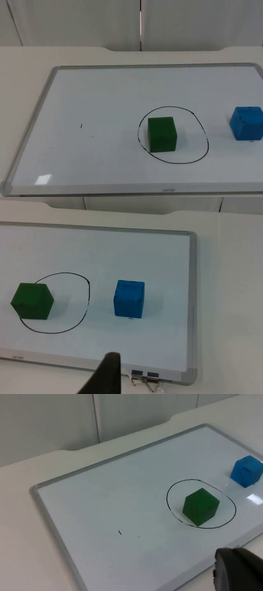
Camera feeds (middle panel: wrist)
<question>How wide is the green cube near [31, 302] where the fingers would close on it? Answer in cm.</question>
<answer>7.4 centimetres.</answer>
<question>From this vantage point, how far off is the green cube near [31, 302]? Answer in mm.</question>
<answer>442 millimetres.</answer>
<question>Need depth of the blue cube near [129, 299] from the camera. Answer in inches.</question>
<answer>17.1 inches.</answer>
